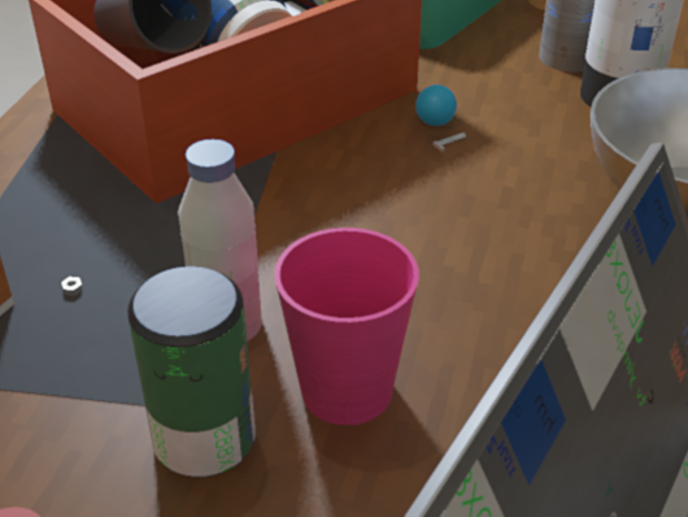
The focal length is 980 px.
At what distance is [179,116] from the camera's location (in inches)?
31.38

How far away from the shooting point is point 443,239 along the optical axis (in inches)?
31.14

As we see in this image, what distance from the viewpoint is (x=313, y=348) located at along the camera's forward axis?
0.591 m

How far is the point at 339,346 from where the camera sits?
581mm

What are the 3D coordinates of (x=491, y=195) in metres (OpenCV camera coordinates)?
(0.126, -0.054, 0.837)

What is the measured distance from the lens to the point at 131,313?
54.6 cm

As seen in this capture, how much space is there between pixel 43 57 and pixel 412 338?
0.459 m

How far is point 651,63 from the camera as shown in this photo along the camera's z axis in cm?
89.9

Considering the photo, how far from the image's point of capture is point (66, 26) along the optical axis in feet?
2.708

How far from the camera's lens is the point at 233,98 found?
2.704 ft

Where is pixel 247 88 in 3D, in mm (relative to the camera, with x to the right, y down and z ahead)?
(-83, -144, 829)

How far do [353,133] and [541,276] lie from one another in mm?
250

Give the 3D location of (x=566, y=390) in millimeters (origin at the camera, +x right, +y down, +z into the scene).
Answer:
(106, 63, 467)

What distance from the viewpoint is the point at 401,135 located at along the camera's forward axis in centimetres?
91.0
